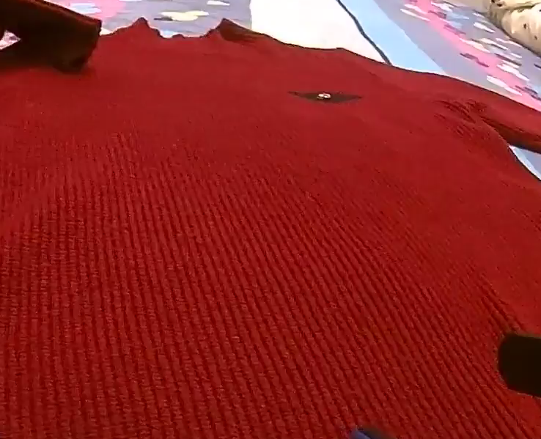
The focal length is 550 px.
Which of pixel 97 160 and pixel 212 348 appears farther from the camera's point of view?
pixel 97 160

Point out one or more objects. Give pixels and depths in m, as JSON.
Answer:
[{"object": "dark red knit sweater", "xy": [193, 248], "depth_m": 0.296}]

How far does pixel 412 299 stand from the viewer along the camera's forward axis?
0.297 meters

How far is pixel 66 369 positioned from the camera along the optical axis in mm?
218

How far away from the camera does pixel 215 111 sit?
453mm

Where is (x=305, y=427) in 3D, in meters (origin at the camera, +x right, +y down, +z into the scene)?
(0.017, 0.089, 0.223)

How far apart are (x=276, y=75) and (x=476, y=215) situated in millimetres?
270

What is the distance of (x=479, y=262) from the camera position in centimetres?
33.8

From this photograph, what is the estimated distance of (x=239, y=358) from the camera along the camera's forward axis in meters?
0.244

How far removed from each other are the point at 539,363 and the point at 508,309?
0.159 metres

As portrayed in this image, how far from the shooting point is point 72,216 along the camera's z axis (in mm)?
295

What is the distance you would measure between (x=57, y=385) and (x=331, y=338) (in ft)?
0.433

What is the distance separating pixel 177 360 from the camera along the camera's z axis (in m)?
0.236

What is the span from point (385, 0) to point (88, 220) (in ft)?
4.022

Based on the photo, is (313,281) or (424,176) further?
(424,176)

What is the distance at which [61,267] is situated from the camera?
0.262 metres

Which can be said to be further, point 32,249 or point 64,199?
point 64,199

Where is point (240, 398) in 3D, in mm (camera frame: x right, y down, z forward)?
(-12, 77, 229)
